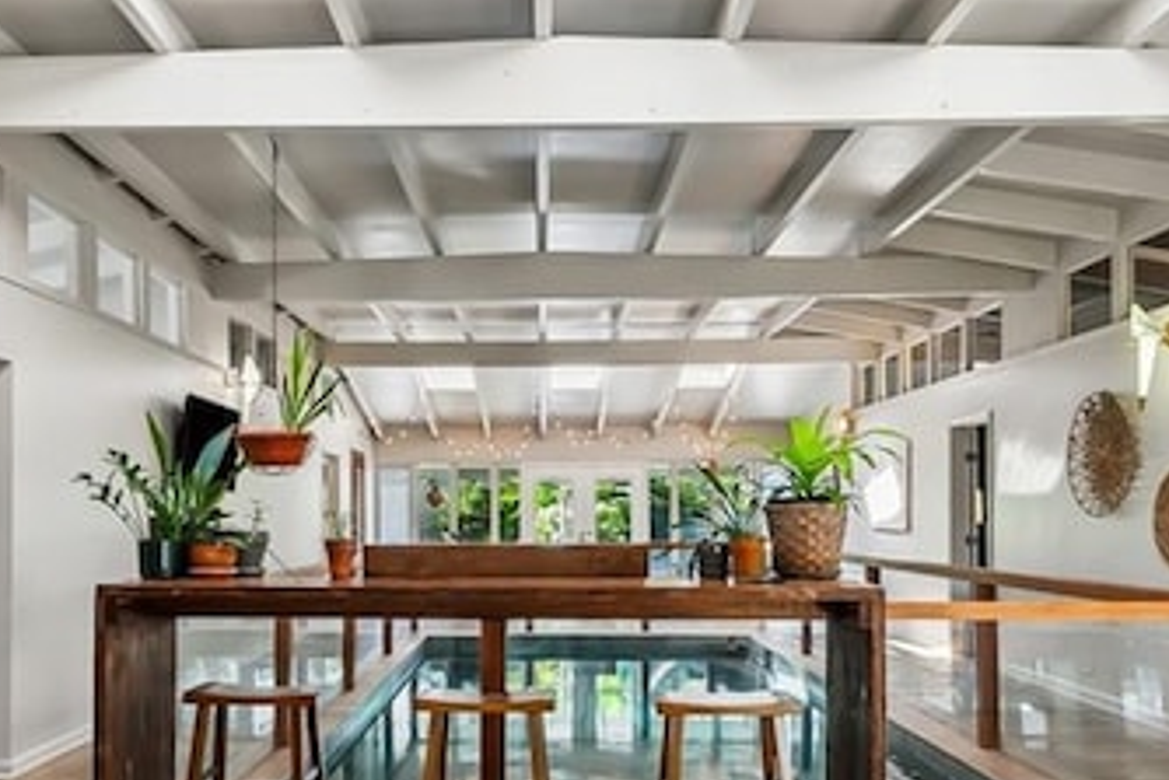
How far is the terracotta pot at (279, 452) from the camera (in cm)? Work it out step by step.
Edges: (236, 440), (313, 440)
Real size ≈ 23.1 cm
Apparent size = 313 - 236 = 77 px
Focal length ≈ 1090 px
Depth = focal length * real size / apparent size = 1090 * 23.1 / 77 = 327.0 cm
